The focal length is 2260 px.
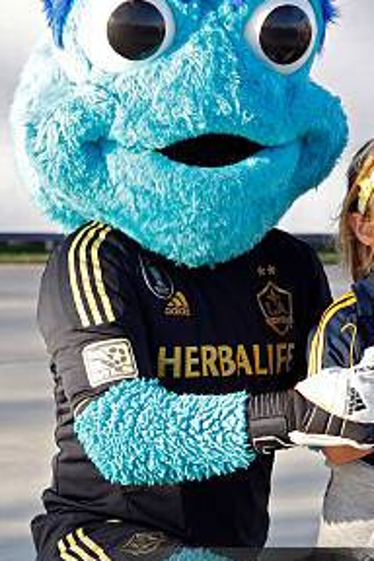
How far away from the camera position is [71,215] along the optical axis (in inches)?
163

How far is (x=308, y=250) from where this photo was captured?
427 cm

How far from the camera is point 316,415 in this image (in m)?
3.62

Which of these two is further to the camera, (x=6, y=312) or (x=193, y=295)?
(x=6, y=312)

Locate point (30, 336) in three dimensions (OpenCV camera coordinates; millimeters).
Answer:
(-822, 291, 11870)

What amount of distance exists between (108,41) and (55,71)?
0.20m

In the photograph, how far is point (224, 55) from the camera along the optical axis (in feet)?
13.1

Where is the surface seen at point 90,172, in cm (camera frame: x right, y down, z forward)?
(-17, -19, 402)

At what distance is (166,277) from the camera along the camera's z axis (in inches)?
158

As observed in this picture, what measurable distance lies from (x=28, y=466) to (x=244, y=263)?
4.09 m

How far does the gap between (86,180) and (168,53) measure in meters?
0.26

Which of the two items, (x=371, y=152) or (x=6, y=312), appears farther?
(x=6, y=312)

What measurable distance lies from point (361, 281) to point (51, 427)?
5.16m

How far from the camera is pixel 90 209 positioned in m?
4.05

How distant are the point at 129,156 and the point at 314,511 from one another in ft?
11.9

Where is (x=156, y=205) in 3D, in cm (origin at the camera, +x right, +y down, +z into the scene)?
(-5, -13, 396)

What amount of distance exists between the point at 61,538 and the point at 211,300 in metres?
0.50

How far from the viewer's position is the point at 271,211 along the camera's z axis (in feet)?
13.4

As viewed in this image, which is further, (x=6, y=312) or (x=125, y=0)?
(x=6, y=312)

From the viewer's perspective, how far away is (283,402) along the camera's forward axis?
12.0 ft

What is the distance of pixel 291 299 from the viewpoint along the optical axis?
4136mm
